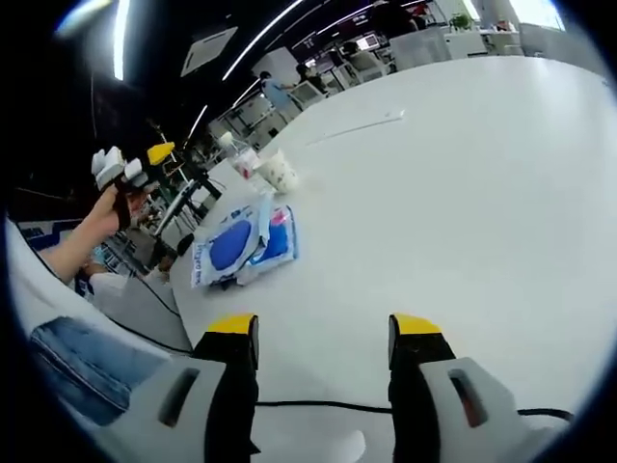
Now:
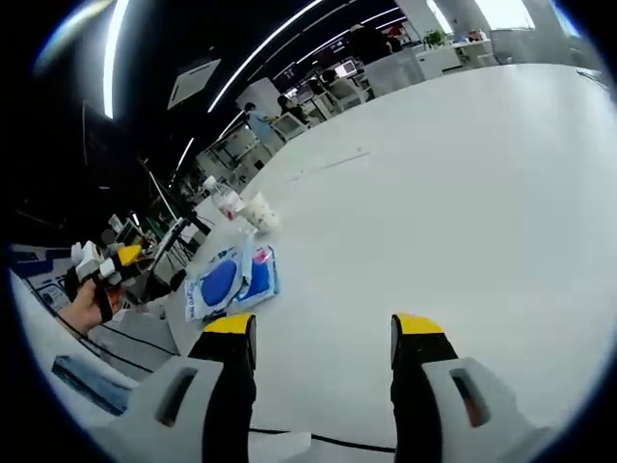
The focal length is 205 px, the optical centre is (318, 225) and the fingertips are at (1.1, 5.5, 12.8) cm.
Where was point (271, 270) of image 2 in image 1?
[290, 232]
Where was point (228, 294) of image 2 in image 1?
[241, 257]
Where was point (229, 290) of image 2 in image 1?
[242, 252]
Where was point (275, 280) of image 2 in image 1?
[294, 242]
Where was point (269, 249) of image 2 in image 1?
[288, 210]
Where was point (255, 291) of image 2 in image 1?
[272, 254]
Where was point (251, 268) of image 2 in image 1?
[268, 229]
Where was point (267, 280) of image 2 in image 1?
[285, 242]
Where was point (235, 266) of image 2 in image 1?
[250, 227]
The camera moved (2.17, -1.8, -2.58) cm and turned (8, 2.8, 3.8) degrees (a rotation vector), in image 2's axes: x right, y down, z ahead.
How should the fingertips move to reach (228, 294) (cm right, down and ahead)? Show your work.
Same point in image 1: (241, 257)
Lens distortion: too large to triangulate
Estimated depth ≈ 29.7 cm
Right of the camera ≈ -14.6 cm
Down from the camera ≈ 11.2 cm
Offset = (right, down, depth) - fingertips = (-14.6, 11.2, 29.7) - (1.1, 5.5, 12.8) = (-15.7, 5.7, 16.9) cm
Between the fingers? no
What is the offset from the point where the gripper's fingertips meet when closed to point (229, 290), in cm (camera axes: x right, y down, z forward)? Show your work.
Same point in image 1: (242, 252)
Lens distortion: small
Corrected for the turn = (242, 252) rotated by (-8, -2.8, -3.8) degrees = (231, 288)
Parallax in x = 231 - 229 = 2 px, too small to triangulate
Estimated depth ≈ 30.4 cm
Right of the camera ≈ -14.7 cm
Down from the camera ≈ 10.8 cm
Offset = (right, down, depth) - fingertips = (-14.7, 10.8, 30.4) - (1.1, 5.5, 12.8) = (-15.8, 5.3, 17.6) cm
Between the fingers? no
